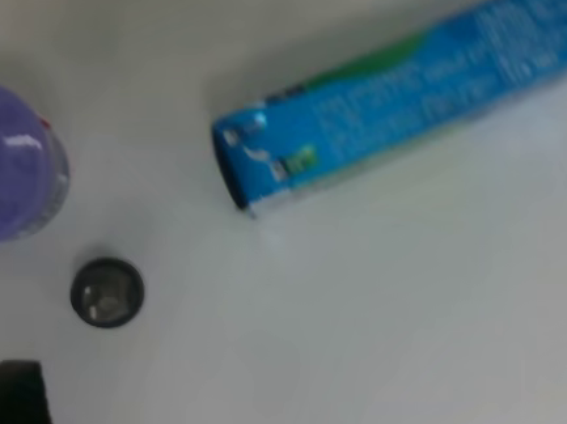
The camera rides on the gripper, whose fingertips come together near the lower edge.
Query: Relative to where the hand is now, is the blue toothpaste box at column 431, row 79 left or right? Tell me briefly.
Result: Hmm, right.
Query: how far do the fingers have to go forward to get to the blue toothpaste box at column 431, row 79
I need it in inches. Tell me briefly.
Result: Roughly 10.3in ahead of the tips.
